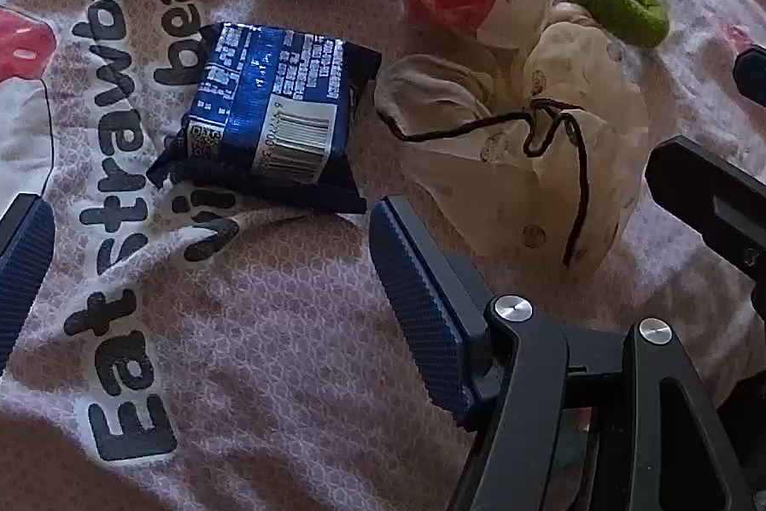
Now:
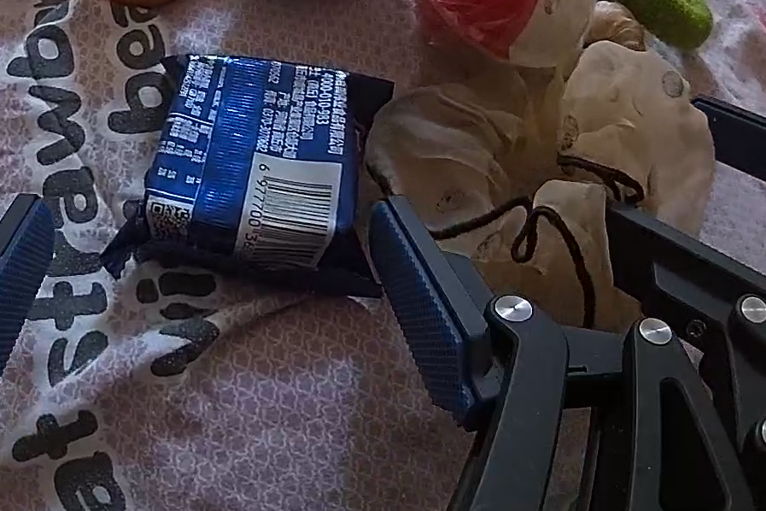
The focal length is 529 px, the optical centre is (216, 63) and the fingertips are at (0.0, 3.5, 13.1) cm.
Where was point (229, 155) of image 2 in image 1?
[252, 95]
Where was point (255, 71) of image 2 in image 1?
[274, 36]
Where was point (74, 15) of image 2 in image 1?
out of view
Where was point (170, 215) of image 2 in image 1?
[205, 136]
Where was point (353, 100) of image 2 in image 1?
[348, 61]
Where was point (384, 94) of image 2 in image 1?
[375, 61]
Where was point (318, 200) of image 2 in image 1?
[318, 130]
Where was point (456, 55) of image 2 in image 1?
[435, 36]
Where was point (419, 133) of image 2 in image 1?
[420, 83]
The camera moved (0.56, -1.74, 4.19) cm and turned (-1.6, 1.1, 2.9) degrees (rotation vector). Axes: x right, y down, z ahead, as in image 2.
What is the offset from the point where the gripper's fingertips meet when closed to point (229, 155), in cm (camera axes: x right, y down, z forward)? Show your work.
In image 1: (252, 95)
Lens distortion: small
Without the rotation = (252, 95) rotated by (1.6, -1.1, -2.9) degrees = (243, 79)
Parallax in y = 79 − 155 = -76 px
Pixels from centre = 79 − 63 = 16 px
Depth = (focal length × move down − pixels from centre × move ahead) ÷ parallax = (529 × (-1.74) − 16 × 4.19) ÷ (-76) = (-920.46 − 67.04) ÷ (-76) = -987.5 ÷ (-76) = 13.0 cm
Right of the camera = (x − centre x) × depth ÷ focal length = (229 − 216) × 13.0 ÷ 529 = 0.3 cm
Down from the camera = (y − centre y) × depth ÷ focal length = (155 − 63) × 13.0 ÷ 529 = 2.3 cm
From the fingertips = (right, down, depth) − fingertips = (0.3, 2.3, 13.0) − (0.0, 3.5, 13.1) = (0.3, -1.2, -0.1) cm
Is that point where the fingertips would close? maybe
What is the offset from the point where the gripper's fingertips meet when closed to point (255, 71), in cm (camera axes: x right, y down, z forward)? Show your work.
In image 1: (274, 36)
Lens distortion: small
Without the rotation = (274, 36) rotated by (1.6, -1.1, -2.9) degrees = (262, 19)
Parallax in y = 19 − 71 = -52 px
Pixels from centre = 19 − 63 = -44 px
Depth = (focal length × move down − pixels from centre × move ahead) ÷ parallax = (529 × (-1.74) − (-44) × 4.19) ÷ (-52) = (-920.46 − (-184.36)) ÷ (-52) = -736.1 ÷ (-52) = 14.2 cm
Right of the camera = (x − centre x) × depth ÷ focal length = (255 − 216) × 14.2 ÷ 529 = 1.0 cm
Down from the camera = (y − centre y) × depth ÷ focal length = (71 − 63) × 14.2 ÷ 529 = 0.2 cm
From the fingertips = (right, down, depth) − fingertips = (1.0, 0.2, 14.2) − (0.0, 3.5, 13.1) = (1.0, -3.3, 1.1) cm
Is that point where the fingertips would close? no
